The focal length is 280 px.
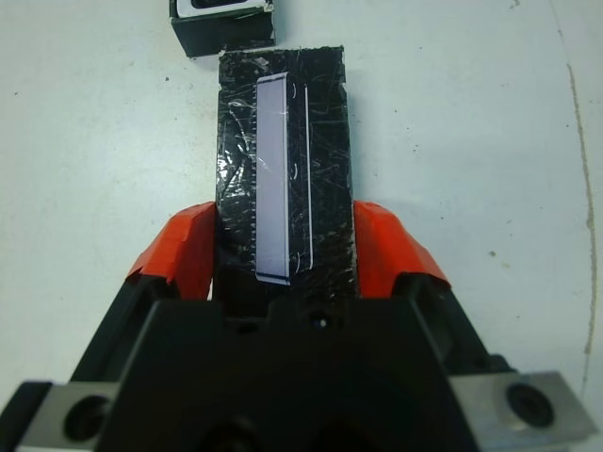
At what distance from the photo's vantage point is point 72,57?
0.167 meters

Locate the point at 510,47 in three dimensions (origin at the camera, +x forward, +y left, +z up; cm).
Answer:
(15.7, -12.9, 10.8)

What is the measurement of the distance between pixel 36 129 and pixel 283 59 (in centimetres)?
14.8

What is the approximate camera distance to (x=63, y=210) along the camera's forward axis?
0.154 m

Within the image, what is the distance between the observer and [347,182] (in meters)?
0.117

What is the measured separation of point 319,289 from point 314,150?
58 millimetres

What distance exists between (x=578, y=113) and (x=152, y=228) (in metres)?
0.240

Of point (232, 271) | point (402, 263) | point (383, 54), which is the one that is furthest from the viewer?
point (383, 54)

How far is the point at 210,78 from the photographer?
0.163 metres

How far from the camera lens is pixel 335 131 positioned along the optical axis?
0.121 meters

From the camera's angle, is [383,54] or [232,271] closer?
[232,271]

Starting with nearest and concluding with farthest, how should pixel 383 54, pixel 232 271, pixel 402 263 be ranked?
pixel 402 263 < pixel 232 271 < pixel 383 54

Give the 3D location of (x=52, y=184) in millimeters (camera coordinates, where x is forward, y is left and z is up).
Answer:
(156, 129, 29)

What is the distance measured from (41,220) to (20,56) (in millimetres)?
108

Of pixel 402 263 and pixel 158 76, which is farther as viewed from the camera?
pixel 158 76

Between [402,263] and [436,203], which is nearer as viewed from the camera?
[402,263]

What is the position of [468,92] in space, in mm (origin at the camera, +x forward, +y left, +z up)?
(152, -100, 78)

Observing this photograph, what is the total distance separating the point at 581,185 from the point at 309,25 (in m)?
0.170

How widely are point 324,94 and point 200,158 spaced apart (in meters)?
0.074

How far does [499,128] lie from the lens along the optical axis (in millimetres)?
148

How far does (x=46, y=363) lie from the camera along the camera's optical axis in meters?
0.141

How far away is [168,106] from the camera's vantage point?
0.162 meters

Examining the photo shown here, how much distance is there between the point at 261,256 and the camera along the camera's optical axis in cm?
11.4
